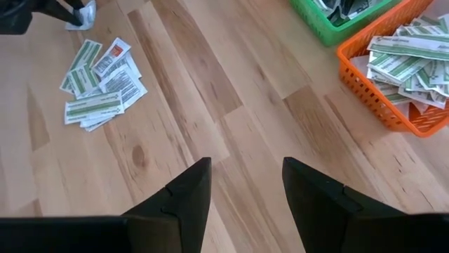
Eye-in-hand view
The green basket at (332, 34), left or right of the fingertips, and how much?
A: 10.2 cm to the right
B: 10.2 cm to the left
A

How far away along the pointing direction is the green basket from the gripper fingertips?
A: 6.1 cm
B: 10.1 cm
C: 16.6 cm
D: 27.5 cm
C

Where is the green-and-white strip packet at (89, 108) left-right relative to the gripper fingers, and how far?
A: 21.0 cm to the right
B: 21.0 cm to the left
B

Would a 9 cm advance of the TCP along its approach vector fall short of the green-and-white strip packet at (89, 108)?
A: Yes
B: No
A

